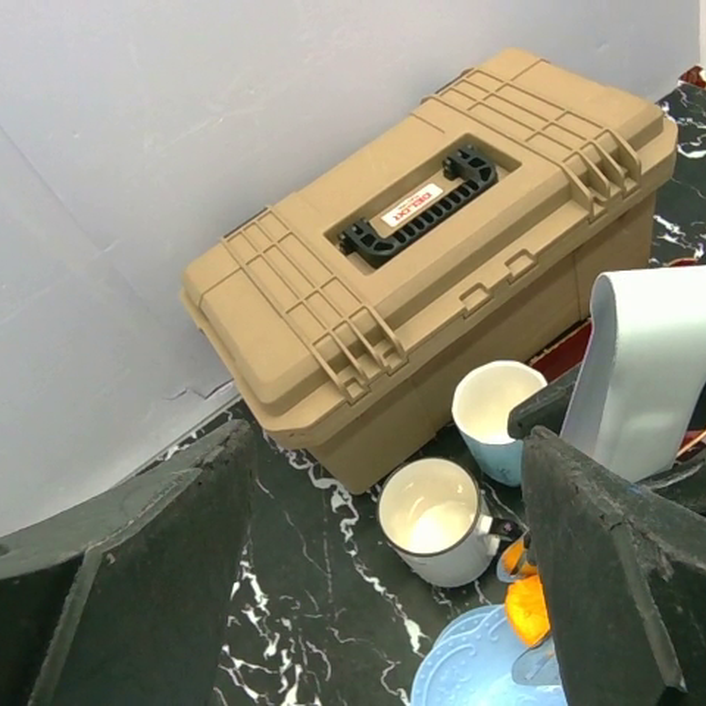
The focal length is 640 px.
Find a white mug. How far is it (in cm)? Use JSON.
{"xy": [444, 533], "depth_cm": 51.0}
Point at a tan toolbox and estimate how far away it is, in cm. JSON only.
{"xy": [409, 275], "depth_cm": 50.7}
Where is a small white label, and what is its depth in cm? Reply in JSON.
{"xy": [431, 190], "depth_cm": 58.4}
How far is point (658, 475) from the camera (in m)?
0.157
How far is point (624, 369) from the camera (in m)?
0.131
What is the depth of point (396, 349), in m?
0.499
